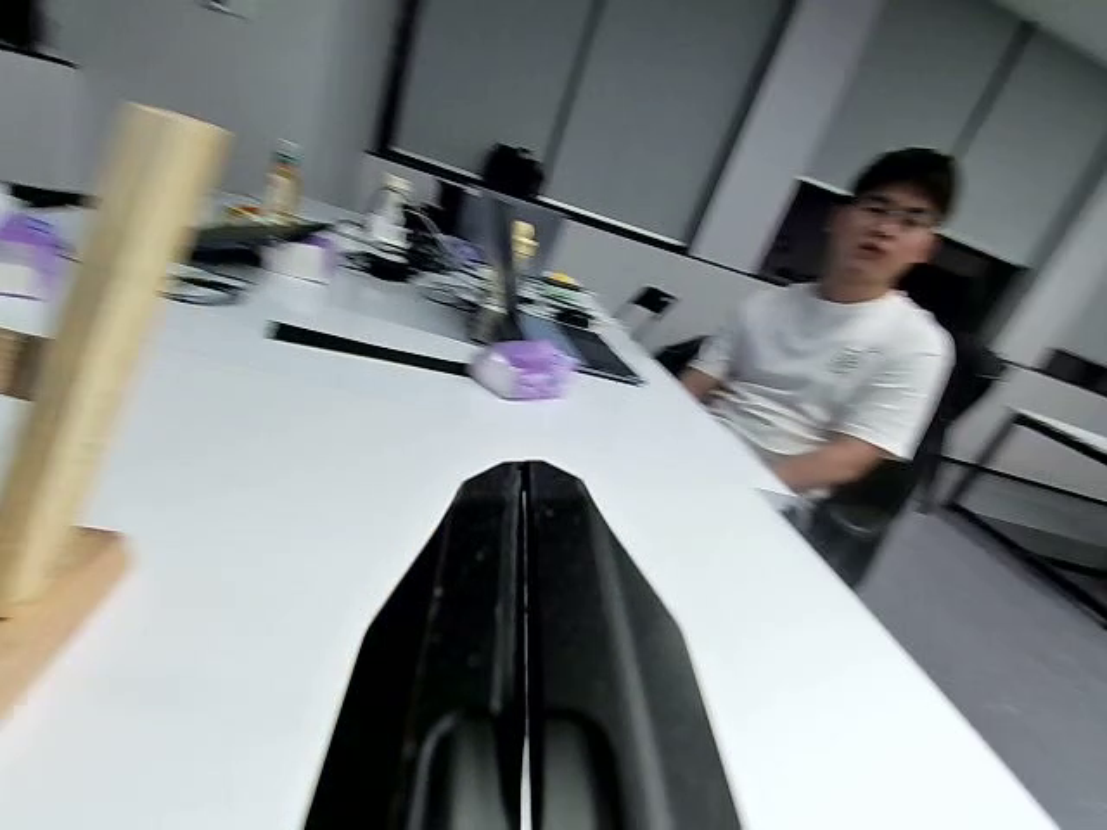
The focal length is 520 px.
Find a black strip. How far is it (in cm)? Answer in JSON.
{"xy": [286, 332], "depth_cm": 67.6}
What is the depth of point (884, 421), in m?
0.994
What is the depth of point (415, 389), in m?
0.634
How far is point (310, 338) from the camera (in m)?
0.680
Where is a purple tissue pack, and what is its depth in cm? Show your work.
Position in the image: (516, 370)
Edges: (469, 370), (573, 370)
Span in the image = 573 - 469 = 104 px
Physical span ~ 14.3 cm
Distance = focal length * physical span / span in the image = 520 * 14.3 / 104 = 71.5 cm
